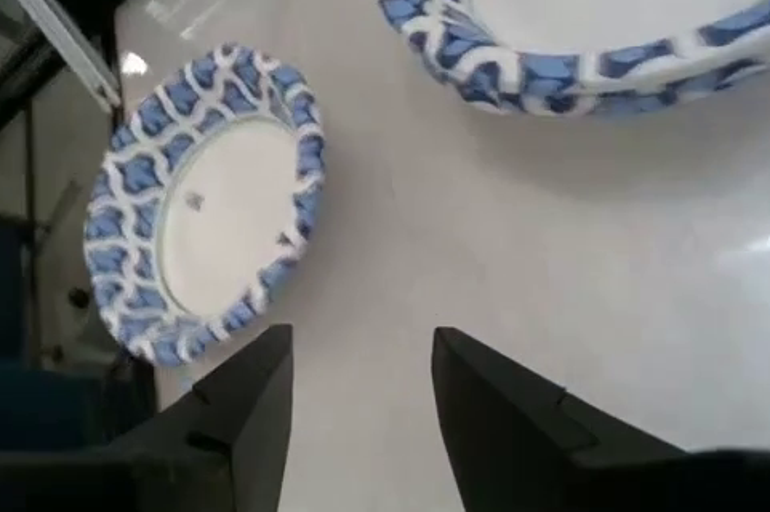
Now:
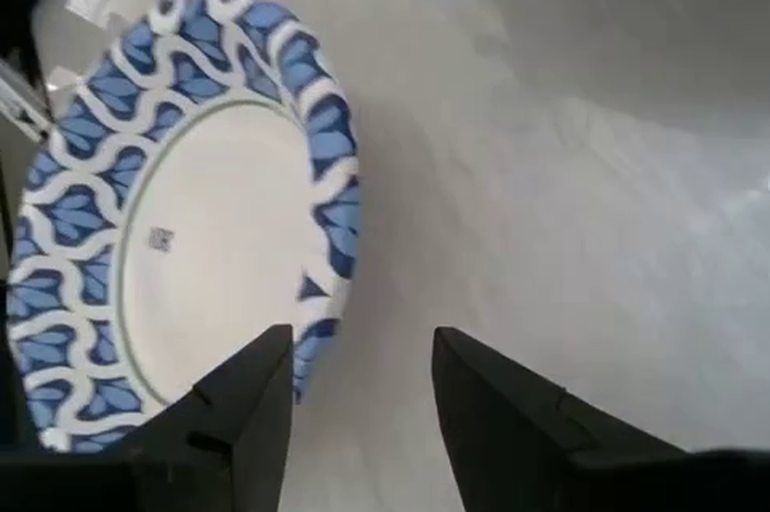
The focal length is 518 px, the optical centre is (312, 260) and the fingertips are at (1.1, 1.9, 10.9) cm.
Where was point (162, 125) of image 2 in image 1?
[208, 123]
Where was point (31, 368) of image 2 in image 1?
[96, 270]
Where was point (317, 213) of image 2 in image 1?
[294, 199]
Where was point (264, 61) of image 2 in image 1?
[282, 101]
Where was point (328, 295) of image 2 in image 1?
[294, 246]
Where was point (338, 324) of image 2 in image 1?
[298, 263]
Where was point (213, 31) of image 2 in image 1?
[254, 75]
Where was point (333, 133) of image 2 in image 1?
[312, 156]
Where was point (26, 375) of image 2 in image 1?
[93, 274]
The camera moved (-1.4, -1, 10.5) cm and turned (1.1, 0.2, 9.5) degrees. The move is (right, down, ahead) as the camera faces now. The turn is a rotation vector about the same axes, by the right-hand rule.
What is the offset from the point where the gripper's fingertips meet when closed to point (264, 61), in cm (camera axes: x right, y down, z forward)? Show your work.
Same point in image 1: (282, 101)
Lens distortion: small
With the camera's turn undone = (282, 101) rotated by (-1.1, -0.2, -9.5) degrees = (255, 119)
Parallax in y = 119 - 61 = 58 px
Pixels from centre = 119 - 260 = -141 px
Depth = (focal length · move down - pixels from centre · move ahead) / parallax = (518 · (-1) - (-141) · 10.5) / 58 = (-518 - (-1480.5)) / 58 = 962.5 / 58 = 16.6 cm
Right of the camera = (x - centre x) · depth / focal length = (264 - 312) · 16.6 / 518 = -1.5 cm
Down from the camera = (y - centre y) · depth / focal length = (61 - 260) · 16.6 / 518 = -6.4 cm
From the fingertips = (right, down, depth) - fingertips = (-1.5, -6.4, 16.6) - (1.1, 1.9, 10.9) = (-2.6, -8.3, 5.7) cm
If I closed now, would that point be between the fingertips? no
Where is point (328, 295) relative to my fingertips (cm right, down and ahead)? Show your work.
Same point in image 1: (294, 246)
Lens distortion: small
With the camera's turn undone = (294, 246) rotated by (-1.1, -0.2, -9.5) degrees = (291, 259)
Parallax in x = 291 - 328 = -37 px
Pixels from centre = 291 - 312 = -21 px
Depth = (focal length · move right - pixels from centre · move ahead) / parallax = (518 · (-1.4) - (-21) · 10.5) / (-37) = (-725.2 - (-220.5)) / (-37) = -504.7 / (-37) = 13.6 cm
Right of the camera = (x - centre x) · depth / focal length = (328 - 312) · 13.6 / 518 = 0.4 cm
Down from the camera = (y - centre y) · depth / focal length = (295 - 260) · 13.6 / 518 = 0.9 cm
From the fingertips = (right, down, depth) - fingertips = (0.4, 0.9, 13.6) - (1.1, 1.9, 10.9) = (-0.7, -1.0, 2.7) cm
If I closed now, would that point be between the fingertips? no
